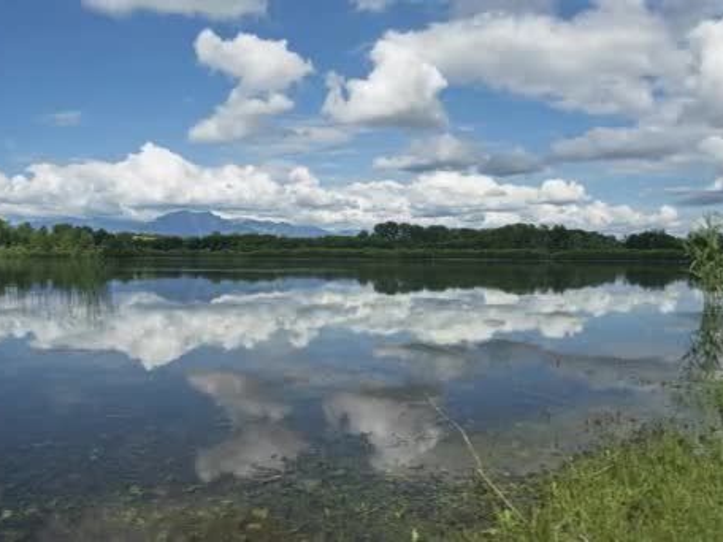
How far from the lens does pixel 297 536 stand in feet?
23.2

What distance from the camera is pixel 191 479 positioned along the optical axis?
880 cm

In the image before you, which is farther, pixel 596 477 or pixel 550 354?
pixel 550 354

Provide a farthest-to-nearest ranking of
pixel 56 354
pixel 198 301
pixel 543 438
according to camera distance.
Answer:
pixel 198 301 → pixel 56 354 → pixel 543 438

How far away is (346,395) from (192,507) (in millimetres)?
6952

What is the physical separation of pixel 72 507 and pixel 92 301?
1275 inches

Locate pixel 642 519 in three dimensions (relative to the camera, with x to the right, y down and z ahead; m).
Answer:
(2.88, 2.55, 6.43)

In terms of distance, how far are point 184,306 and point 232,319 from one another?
24.5ft

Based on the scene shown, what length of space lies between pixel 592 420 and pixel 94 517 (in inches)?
365

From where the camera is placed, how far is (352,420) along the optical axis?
12293mm

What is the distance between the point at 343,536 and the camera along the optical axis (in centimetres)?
713

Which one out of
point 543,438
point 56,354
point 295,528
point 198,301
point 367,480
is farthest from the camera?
point 198,301

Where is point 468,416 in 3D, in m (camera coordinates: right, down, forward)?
(2.20, 3.00, 12.78)

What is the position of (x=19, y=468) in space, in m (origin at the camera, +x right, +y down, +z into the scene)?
(-5.26, 3.04, 9.20)

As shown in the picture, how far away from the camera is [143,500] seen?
316 inches

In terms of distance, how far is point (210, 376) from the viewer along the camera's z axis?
54.2 ft

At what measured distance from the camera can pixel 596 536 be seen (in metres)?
6.15

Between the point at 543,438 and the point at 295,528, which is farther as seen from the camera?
the point at 543,438

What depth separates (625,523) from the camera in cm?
625

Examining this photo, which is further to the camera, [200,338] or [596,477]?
[200,338]

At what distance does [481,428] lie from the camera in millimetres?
11785

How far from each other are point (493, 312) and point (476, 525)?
86.9 ft

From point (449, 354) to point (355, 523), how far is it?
13.3 meters
